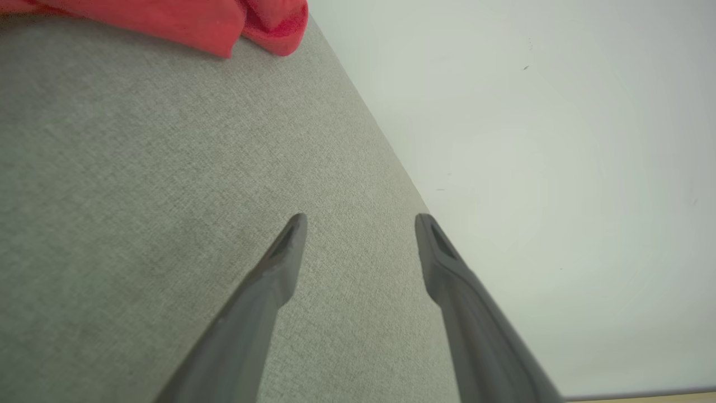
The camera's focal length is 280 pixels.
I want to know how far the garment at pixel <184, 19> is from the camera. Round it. approximately 12 centimeters
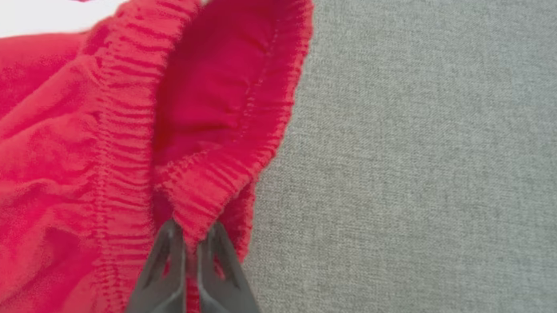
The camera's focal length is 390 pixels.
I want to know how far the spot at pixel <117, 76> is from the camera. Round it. approximately 10 centimeters
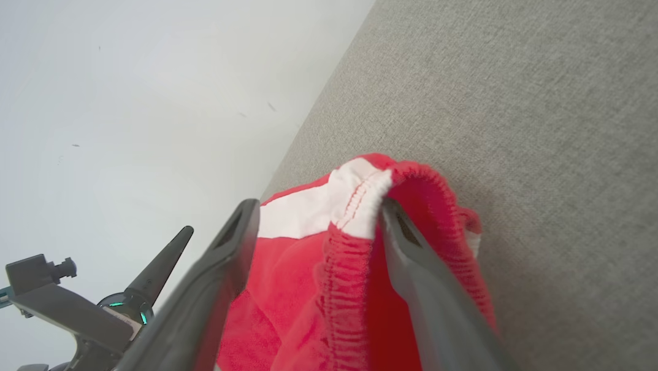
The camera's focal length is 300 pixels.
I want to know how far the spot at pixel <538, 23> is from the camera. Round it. approximately 13 centimeters
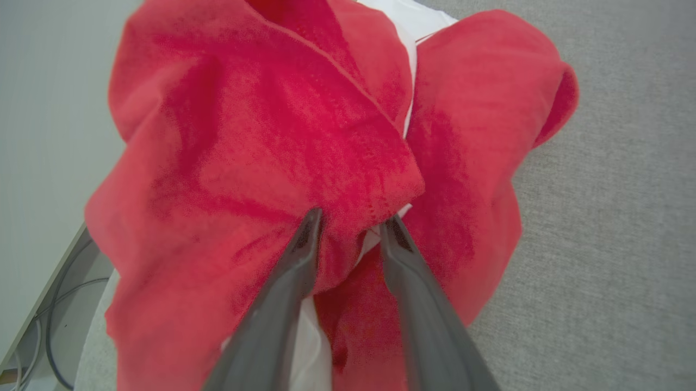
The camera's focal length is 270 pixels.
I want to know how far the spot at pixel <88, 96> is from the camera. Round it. approximately 43 centimeters
